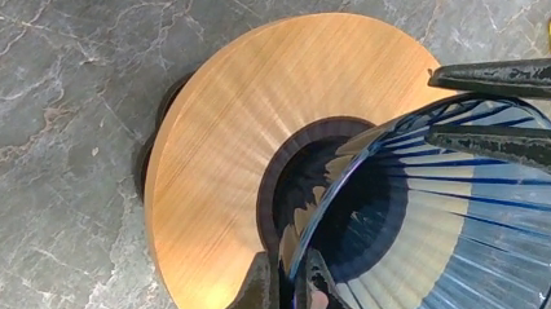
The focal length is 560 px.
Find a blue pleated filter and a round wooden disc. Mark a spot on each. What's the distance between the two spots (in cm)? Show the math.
Blue pleated filter: pixel (436, 226), depth ≈ 19.1 cm
Round wooden disc: pixel (318, 67), depth ≈ 17.1 cm
Gap across the image ≈ 6.4 cm
Depth gap = 19.1 - 17.1 = 2.0 cm
Straight-line distance = √(gap across the image² + depth gap²) = √(6.4² + 2.0²) = 6.7 cm
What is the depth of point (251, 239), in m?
0.172
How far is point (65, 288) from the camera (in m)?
0.244
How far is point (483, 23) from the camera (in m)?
0.320
